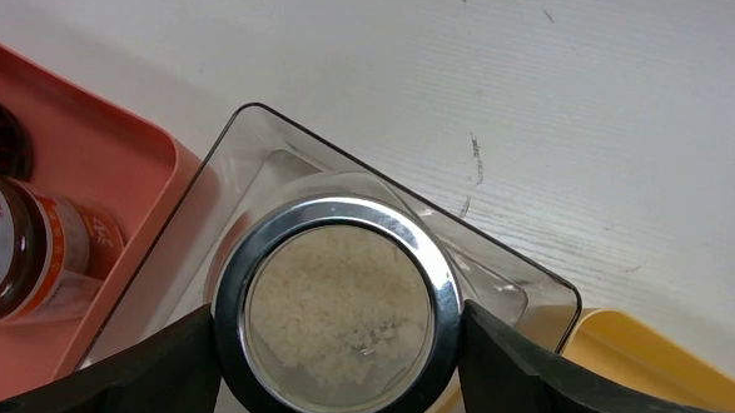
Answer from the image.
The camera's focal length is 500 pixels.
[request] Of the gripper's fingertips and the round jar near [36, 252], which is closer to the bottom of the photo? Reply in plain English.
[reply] The gripper's fingertips are nearer the bottom of the photo than the round jar near [36, 252].
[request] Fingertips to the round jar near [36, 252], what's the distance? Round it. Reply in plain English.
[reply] 5 inches in a straight line.
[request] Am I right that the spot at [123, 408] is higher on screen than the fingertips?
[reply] No.
